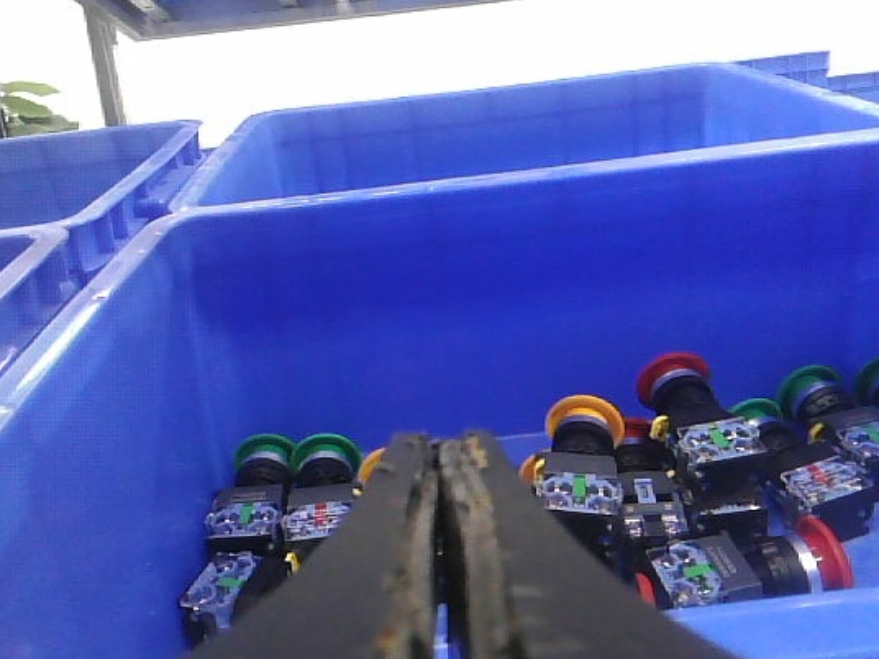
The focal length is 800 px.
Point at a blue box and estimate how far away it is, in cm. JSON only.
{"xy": [684, 109], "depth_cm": 73.4}
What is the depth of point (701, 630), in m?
0.15
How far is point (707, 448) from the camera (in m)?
0.37
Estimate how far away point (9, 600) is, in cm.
22.4
